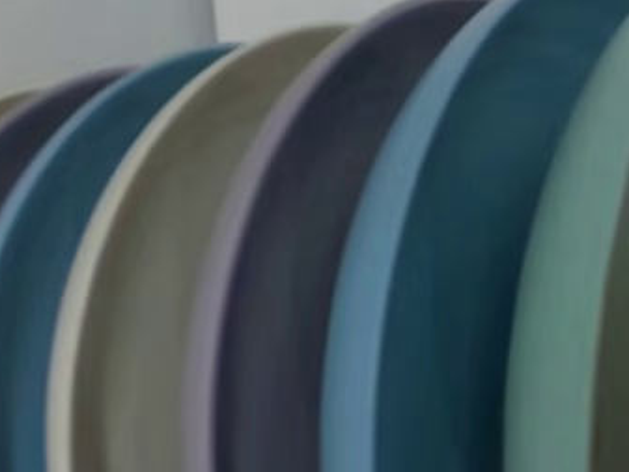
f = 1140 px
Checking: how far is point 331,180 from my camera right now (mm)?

About 238 millimetres.

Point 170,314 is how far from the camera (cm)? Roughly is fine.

25 centimetres.

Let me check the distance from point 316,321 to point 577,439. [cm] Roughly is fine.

Just about 7 centimetres.

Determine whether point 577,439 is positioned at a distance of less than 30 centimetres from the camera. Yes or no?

Yes.

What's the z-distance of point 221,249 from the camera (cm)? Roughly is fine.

22 centimetres from the camera.

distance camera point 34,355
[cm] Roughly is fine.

Its depth is about 26 centimetres.

